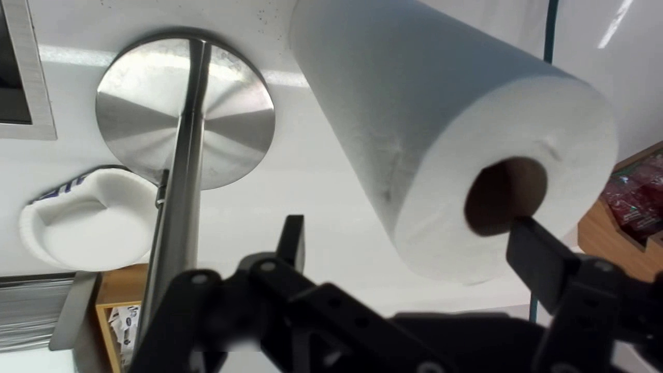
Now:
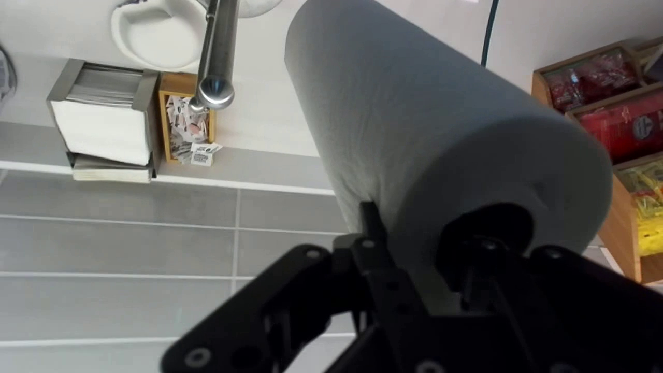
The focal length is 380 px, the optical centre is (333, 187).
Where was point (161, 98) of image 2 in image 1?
[100, 313]
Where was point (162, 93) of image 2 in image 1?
[101, 307]
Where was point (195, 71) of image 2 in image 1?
[146, 261]
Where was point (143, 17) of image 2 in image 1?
[66, 213]
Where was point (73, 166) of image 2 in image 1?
out of view
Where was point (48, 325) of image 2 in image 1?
out of view
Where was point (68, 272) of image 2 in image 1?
out of view
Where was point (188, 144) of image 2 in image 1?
hidden
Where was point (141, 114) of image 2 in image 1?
[65, 353]
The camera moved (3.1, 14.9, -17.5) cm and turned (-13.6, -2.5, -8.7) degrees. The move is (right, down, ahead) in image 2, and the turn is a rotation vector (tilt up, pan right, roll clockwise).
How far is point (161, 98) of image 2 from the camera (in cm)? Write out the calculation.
In image 1: (100, 313)
Lens distortion: small
Corrected for the turn = (100, 313) rotated by (13.6, 2.5, 8.7) degrees = (122, 184)
Shift in y = 184 − 98 = 86 px
Pixels from centre = 184 − 187 = -3 px
Depth = (focal length × move down − pixels from centre × move ahead) / shift = (380 × 14.9 − (-3) × (-17.5)) / 86 = (5662 − 52.5) / 86 = 5609.5 / 86 = 65.2 cm
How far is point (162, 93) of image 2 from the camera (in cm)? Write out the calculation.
In image 1: (101, 307)
Lens distortion: small
Corrected for the turn = (101, 307) rotated by (13.6, 2.5, 8.7) degrees = (123, 179)
Shift in y = 179 − 93 = 86 px
Pixels from centre = 179 − 187 = -8 px
Depth = (focal length × move down − pixels from centre × move ahead) / shift = (380 × 14.9 − (-8) × (-17.5)) / 86 = (5662 − 140) / 86 = 5522 / 86 = 64.2 cm
